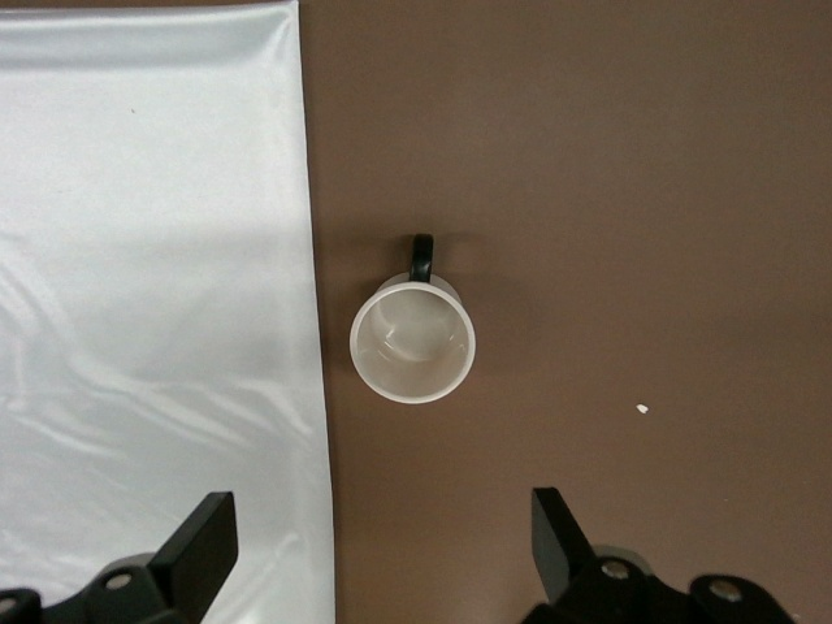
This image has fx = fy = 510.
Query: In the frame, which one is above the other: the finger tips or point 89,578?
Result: the finger tips
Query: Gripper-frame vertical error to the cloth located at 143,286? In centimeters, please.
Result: up: 5.0 centimeters
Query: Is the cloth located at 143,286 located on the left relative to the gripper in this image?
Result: yes
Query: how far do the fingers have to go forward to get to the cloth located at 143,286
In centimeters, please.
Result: approximately 31.1 centimeters
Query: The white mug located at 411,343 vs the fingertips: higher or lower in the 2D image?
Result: higher
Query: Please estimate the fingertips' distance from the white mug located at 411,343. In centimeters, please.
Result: approximately 30.7 centimeters
